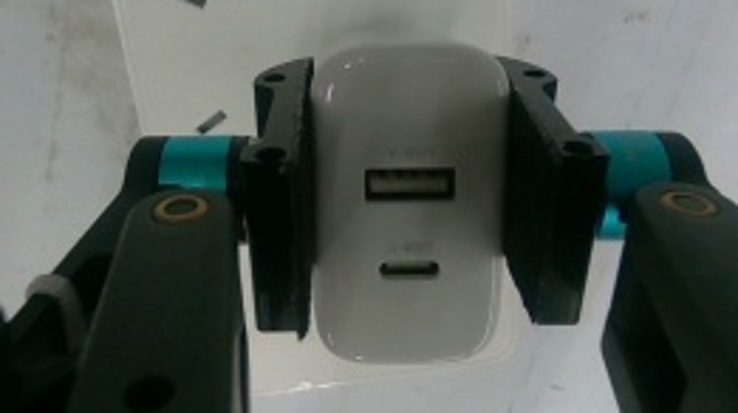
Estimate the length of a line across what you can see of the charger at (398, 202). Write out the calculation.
Physical size ≈ 2.7 cm
Edges: (318, 202), (501, 202)
Size in pixels = 501 - 318 = 183 px
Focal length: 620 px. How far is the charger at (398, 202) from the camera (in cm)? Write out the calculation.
Depth = focal length · physical size / size in pixels = 620 · 2.7 / 183 = 9.1 cm
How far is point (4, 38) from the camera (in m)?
0.159
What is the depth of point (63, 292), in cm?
6.7
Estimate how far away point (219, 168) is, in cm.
7.8
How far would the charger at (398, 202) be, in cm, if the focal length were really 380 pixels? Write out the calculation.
Depth = focal length · physical size / size in pixels = 380 · 2.7 / 183 = 5.6 cm
